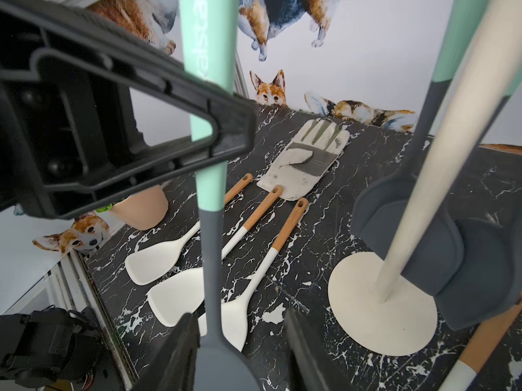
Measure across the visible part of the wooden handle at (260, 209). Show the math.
Physical size ~ 12.2 cm
Edges: (245, 228), (281, 186)
Apparent size = sqrt((281 - 245)**2 + (228 - 186)**2) = 55 px
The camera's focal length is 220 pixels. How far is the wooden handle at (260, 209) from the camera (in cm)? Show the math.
Distance = focal length * physical size / apparent size = 220 * 12.2 / 55 = 48.8 cm
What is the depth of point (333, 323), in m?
0.33
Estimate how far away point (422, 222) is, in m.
0.17
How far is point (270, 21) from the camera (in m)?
0.58
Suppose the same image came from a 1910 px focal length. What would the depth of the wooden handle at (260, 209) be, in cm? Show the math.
Distance = focal length * physical size / apparent size = 1910 * 12.2 / 55 = 423.7 cm
